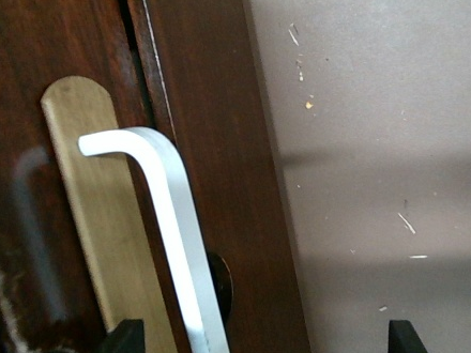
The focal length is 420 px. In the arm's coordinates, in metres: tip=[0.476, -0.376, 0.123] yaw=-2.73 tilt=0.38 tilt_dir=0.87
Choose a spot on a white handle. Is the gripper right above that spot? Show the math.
White handle: pixel (146, 144)
Spot straight below the gripper: (342, 218)
Error right in the picture ≈ -0.031 m
Error up in the picture ≈ 0.077 m
Picture right, in the arm's axes = (cos(yaw), sin(yaw)) = (cos(-2.73), sin(-2.73)) = (-0.916, -0.400)
Picture up, in the arm's axes = (-sin(yaw), cos(yaw)) = (0.400, -0.916)
Move = error right × picture right + error up × picture up = -0.031 × (-0.916, -0.400) + 0.077 × (0.400, -0.916) = (0.059, -0.058) m
Goal = tip + move = (0.476, -0.376) + (0.059, -0.058) = (0.535, -0.434) m
Length of the move = √(0.059² + (-0.058)²) = 0.083 m
Lined up (within 0.02 m)? 0.083 ≥ 0.02, so no
